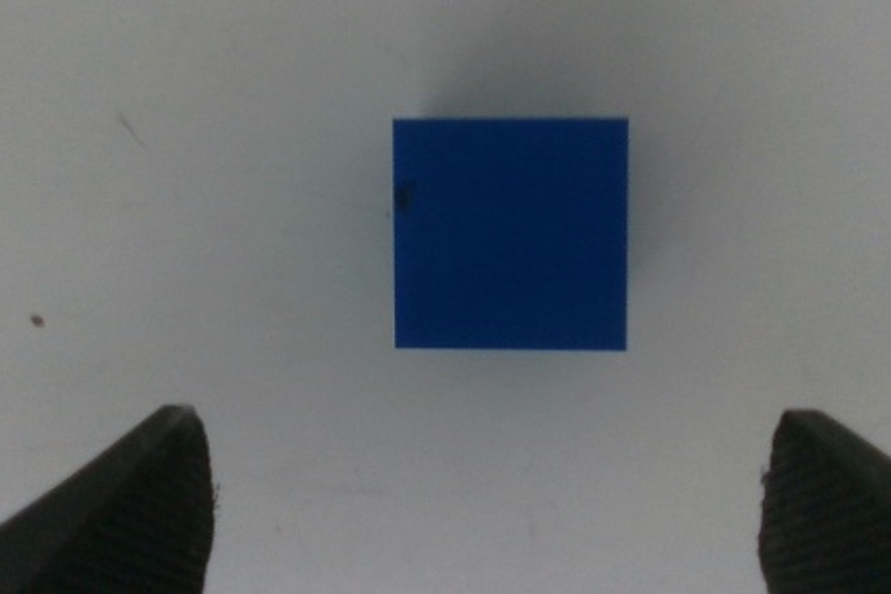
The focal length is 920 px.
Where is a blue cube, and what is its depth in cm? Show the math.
Position in the image: (507, 184)
Edge pixels: (395, 233), (625, 233)
Span in pixels = 625 - 395 = 230 px
Physical span ≈ 4.8 cm
Depth = focal length · physical span / span in pixels = 920 · 4.8 / 230 = 19.2 cm
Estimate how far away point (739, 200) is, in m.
0.237
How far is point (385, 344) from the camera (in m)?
0.249
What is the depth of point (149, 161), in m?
0.250
